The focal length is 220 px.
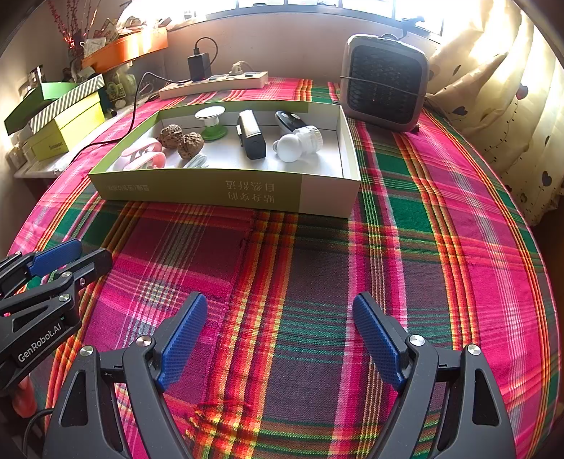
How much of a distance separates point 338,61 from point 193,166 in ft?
1.664

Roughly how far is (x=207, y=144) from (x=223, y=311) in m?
0.186

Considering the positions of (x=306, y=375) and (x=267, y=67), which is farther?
(x=267, y=67)

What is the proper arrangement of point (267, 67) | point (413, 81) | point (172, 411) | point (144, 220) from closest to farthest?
point (172, 411)
point (144, 220)
point (413, 81)
point (267, 67)

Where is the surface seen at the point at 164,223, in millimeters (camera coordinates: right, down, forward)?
(-91, -5, 156)

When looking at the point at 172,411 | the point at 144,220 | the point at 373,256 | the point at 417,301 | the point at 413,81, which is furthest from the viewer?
the point at 413,81

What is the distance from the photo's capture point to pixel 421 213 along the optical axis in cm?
16.3

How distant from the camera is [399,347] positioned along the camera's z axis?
64 mm

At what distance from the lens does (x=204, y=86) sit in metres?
0.386

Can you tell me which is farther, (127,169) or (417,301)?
(127,169)

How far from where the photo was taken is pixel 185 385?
8.6 centimetres

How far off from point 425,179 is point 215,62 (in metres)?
0.630

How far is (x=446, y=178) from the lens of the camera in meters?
0.202

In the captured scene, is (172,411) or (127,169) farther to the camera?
(127,169)

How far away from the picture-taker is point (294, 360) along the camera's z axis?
0.321ft

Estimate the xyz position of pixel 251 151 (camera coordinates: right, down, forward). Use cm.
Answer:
(-2.8, -7.2, 19.4)

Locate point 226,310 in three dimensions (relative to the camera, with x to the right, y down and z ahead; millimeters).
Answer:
(-31, 45, 115)

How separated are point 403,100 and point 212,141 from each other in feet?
0.798

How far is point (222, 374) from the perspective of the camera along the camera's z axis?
0.092 meters

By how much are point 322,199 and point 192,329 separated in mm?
110

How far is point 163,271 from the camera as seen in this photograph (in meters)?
0.129

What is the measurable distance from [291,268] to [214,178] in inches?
3.04

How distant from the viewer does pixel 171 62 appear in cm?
48.9
